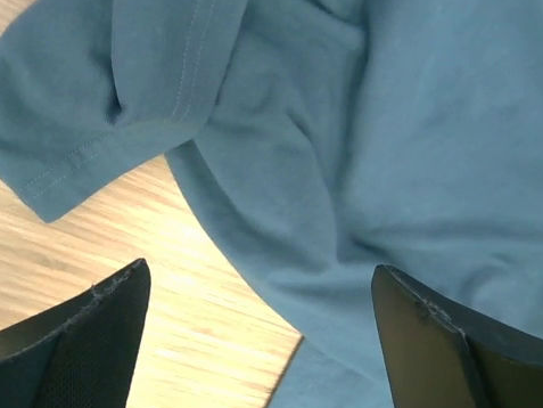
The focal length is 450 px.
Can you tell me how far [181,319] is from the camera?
25.8 cm

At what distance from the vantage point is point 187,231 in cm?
23.9

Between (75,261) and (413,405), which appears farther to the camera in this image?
(75,261)

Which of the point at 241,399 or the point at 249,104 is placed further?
the point at 241,399

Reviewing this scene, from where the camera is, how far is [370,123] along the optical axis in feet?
0.762

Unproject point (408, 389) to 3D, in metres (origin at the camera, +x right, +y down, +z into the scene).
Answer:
(0.035, 0.047, 0.112)

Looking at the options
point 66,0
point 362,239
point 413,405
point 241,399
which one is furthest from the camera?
point 241,399

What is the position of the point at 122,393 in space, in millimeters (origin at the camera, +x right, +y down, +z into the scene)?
(-41, 52, 120)

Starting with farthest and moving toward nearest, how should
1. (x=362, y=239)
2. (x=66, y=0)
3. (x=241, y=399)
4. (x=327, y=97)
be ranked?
(x=241, y=399) → (x=362, y=239) → (x=327, y=97) → (x=66, y=0)

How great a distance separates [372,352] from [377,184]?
4.57 inches

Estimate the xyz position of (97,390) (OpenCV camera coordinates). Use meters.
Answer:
(-0.040, 0.042, 0.100)

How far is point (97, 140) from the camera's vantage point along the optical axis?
21.6 centimetres

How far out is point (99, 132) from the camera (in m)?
0.215

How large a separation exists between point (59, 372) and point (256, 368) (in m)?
0.212

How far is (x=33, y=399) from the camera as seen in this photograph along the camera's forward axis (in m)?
0.073

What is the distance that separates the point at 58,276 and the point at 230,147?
0.115 metres

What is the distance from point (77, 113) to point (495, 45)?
209mm

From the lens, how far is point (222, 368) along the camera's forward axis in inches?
10.84

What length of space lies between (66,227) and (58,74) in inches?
2.97

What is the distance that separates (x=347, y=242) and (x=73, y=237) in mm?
148

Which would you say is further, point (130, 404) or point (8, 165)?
point (130, 404)

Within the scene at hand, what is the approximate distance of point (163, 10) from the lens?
20.0 cm

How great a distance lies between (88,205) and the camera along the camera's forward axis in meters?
0.226
